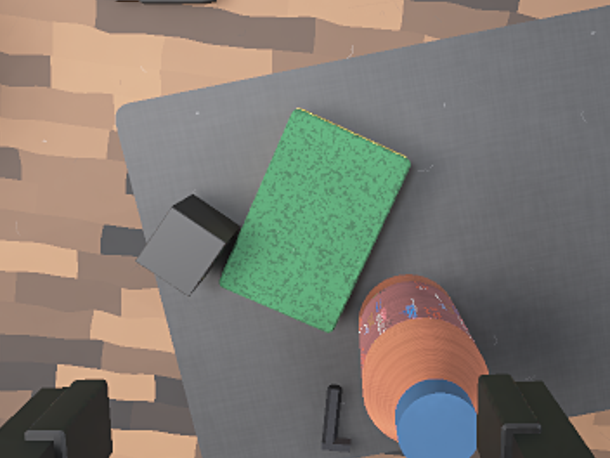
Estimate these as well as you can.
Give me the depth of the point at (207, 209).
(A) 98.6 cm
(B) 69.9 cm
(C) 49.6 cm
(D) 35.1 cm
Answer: (D) 35.1 cm
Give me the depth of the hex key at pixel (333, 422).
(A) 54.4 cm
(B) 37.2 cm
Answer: (B) 37.2 cm
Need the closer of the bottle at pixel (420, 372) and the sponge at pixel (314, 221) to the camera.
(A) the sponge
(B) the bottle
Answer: (B) the bottle
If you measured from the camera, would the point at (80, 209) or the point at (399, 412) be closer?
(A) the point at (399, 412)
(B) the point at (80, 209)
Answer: (A) the point at (399, 412)
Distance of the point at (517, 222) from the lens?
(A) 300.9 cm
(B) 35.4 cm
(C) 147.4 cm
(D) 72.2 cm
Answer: (B) 35.4 cm
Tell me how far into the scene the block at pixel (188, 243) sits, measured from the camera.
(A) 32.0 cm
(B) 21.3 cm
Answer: (A) 32.0 cm
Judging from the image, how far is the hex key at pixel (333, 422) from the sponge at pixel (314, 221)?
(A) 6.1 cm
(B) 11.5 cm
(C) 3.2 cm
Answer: (B) 11.5 cm
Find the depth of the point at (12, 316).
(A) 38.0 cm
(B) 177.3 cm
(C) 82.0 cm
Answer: (A) 38.0 cm
